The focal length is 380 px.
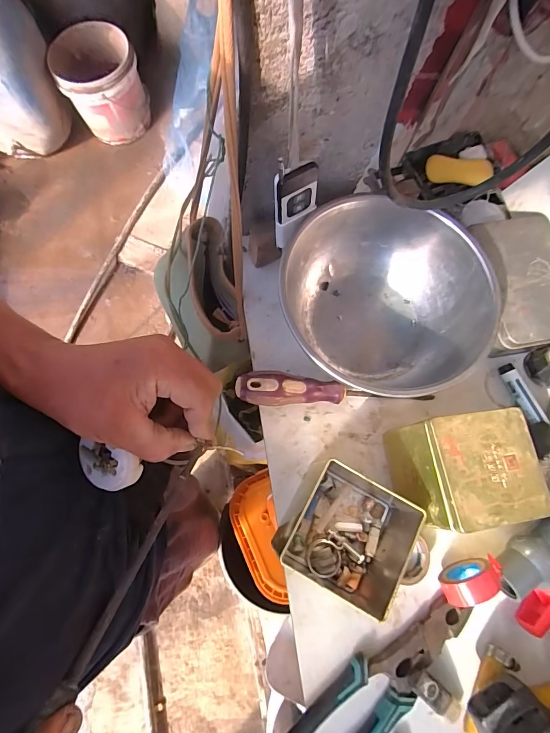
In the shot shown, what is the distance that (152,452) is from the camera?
0.26 metres

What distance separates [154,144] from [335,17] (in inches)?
66.52

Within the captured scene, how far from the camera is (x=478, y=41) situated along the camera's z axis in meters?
0.34

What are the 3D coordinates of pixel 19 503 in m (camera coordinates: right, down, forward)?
(-0.161, 0.086, 0.238)

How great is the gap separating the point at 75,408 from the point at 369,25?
1.023 ft

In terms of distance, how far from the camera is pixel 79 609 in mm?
252

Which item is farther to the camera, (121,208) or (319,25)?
(121,208)

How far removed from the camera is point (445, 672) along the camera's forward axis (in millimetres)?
315

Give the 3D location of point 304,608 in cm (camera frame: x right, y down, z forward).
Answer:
(2.6, 21.2, 32.9)

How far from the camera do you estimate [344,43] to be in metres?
0.25

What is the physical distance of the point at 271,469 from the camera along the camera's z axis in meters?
0.36

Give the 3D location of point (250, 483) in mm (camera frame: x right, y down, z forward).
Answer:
(-49, 239, 772)

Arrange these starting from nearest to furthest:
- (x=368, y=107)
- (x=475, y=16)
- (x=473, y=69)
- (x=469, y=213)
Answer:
(x=368, y=107), (x=475, y=16), (x=469, y=213), (x=473, y=69)

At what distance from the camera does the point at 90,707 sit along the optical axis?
111.6cm

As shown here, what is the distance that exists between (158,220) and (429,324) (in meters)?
1.35

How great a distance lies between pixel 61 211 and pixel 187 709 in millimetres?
1912

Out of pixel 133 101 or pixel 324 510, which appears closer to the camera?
pixel 324 510

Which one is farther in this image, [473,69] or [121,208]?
[121,208]

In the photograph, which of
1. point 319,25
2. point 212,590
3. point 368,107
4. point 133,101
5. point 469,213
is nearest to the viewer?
point 319,25

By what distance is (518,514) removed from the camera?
0.921ft

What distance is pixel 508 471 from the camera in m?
0.29

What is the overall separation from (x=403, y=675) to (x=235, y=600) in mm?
1037

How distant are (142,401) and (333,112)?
0.27 metres
